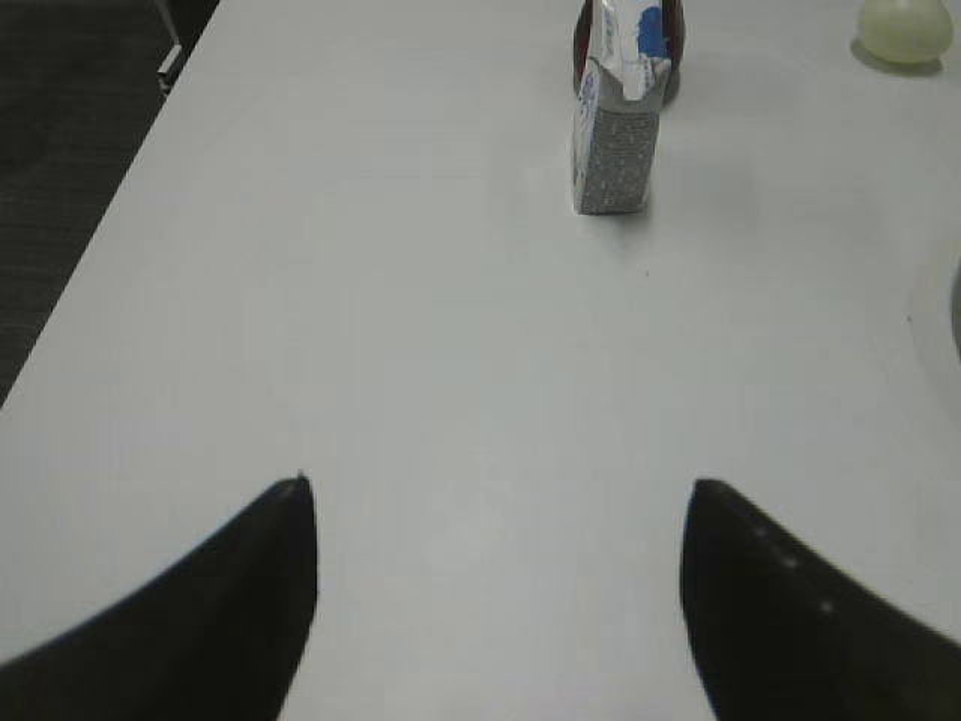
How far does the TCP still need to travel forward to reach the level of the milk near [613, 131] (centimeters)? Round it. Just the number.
28
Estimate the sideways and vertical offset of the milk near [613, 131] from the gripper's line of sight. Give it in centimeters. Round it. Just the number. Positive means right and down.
[+6, -4]
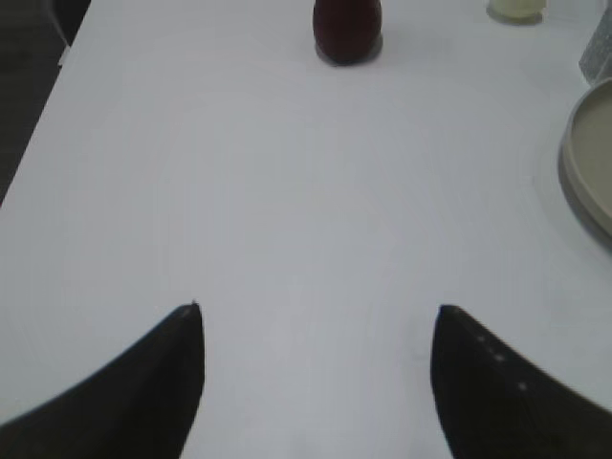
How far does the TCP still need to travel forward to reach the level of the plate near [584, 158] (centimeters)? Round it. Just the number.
29
